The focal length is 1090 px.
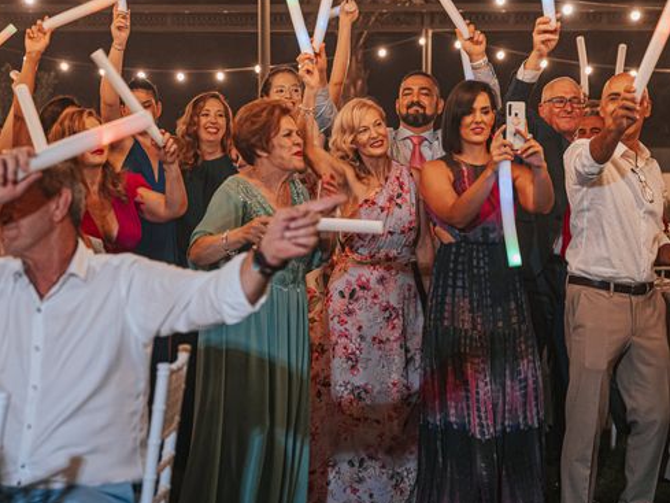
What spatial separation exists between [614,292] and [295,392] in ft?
4.06

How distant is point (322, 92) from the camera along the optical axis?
4748 millimetres

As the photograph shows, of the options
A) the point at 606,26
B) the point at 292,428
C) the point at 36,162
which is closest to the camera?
the point at 36,162

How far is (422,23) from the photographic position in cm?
817

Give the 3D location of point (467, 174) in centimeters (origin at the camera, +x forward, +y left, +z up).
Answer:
(411, -50, 29)

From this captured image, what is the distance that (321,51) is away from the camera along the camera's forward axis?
4588 millimetres

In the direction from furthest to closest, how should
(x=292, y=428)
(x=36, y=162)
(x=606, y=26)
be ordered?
(x=606, y=26) > (x=292, y=428) > (x=36, y=162)

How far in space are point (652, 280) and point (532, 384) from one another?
0.60 metres

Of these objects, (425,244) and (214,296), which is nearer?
(214,296)

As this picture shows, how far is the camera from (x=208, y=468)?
371cm

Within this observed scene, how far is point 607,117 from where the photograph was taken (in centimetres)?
414

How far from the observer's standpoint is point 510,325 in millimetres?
4093

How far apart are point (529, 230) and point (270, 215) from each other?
5.20ft

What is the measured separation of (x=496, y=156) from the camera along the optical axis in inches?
141

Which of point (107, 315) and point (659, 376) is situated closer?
point (107, 315)

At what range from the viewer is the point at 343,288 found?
14.5 feet

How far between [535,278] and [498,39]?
155 inches

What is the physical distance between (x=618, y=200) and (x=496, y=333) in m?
0.67

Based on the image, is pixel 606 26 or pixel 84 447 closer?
pixel 84 447

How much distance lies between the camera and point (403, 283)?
4.42 meters

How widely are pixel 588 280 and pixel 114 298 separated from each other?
2.13m

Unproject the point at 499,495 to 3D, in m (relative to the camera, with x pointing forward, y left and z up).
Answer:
(4.12, -0.62, -0.92)

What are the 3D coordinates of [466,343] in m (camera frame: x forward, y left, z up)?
(4.11, -0.50, -0.35)
